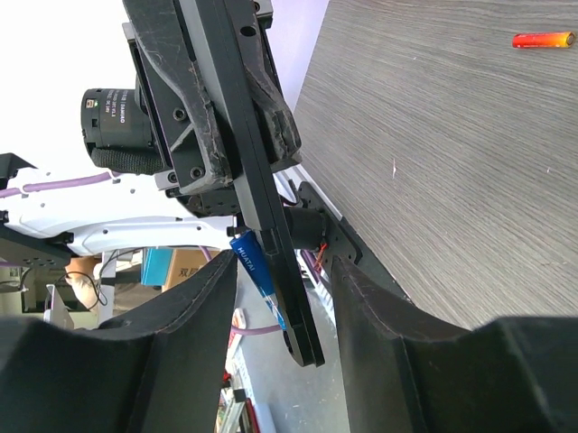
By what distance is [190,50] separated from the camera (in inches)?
5.91

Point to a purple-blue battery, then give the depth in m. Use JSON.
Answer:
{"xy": [256, 273], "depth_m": 0.133}

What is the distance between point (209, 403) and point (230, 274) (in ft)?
0.14

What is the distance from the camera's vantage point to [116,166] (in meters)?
0.26

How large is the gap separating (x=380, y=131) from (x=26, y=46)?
590 millimetres

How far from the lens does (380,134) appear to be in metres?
0.44

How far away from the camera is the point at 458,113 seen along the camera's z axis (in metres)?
0.34

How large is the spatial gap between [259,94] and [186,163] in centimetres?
7.4

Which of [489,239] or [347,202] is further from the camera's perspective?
[347,202]

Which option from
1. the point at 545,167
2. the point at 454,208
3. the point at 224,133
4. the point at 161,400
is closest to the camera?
the point at 161,400

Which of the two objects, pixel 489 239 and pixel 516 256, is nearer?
pixel 516 256

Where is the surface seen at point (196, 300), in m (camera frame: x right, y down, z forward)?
(-0.024, 0.022, 0.090)

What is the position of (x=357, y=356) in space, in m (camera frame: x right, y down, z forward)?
(0.017, 0.035, 0.089)

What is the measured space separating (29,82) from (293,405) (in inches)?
28.17

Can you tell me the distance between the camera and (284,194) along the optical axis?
2.105 feet

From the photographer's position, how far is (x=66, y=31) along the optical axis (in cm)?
56.9

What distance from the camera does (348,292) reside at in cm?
10.0

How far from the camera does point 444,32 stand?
0.36m
